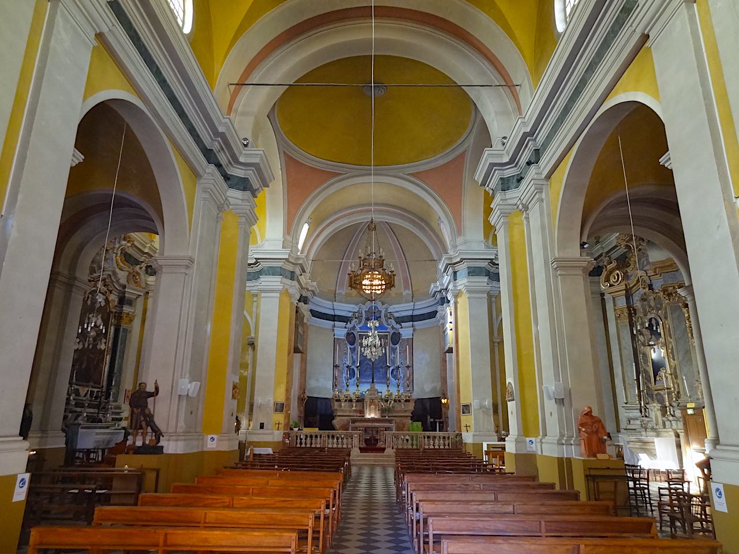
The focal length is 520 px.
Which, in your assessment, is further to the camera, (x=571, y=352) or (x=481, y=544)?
(x=571, y=352)

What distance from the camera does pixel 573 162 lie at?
7094 mm

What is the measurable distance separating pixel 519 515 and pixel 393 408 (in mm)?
17551

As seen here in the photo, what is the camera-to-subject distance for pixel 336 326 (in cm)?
2361

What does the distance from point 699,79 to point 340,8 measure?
7323mm

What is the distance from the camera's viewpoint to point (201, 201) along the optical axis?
8359mm

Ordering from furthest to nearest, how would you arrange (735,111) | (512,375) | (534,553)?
(512,375) > (735,111) > (534,553)

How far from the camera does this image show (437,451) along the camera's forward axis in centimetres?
1164

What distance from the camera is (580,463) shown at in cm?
662

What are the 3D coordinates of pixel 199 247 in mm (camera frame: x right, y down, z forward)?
(-2678, -468, 8117)

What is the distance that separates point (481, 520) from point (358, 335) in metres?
20.0

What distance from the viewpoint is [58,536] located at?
3.10 m

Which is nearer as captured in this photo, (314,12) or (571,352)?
(571,352)

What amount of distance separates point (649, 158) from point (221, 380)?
7.76 meters

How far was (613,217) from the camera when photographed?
999cm

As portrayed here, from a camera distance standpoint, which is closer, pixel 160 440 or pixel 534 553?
pixel 534 553

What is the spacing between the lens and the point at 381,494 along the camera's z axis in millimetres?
8961

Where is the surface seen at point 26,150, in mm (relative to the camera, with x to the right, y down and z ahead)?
(-2567, -949, 3861)

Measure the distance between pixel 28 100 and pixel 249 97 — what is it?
6.11 meters

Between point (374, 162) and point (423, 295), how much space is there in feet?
28.7

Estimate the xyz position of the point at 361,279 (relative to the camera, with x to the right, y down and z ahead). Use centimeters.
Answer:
(-21, 5, 1312)

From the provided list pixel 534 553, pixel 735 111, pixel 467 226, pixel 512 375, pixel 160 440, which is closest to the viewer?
pixel 534 553

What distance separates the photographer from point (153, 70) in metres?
6.49
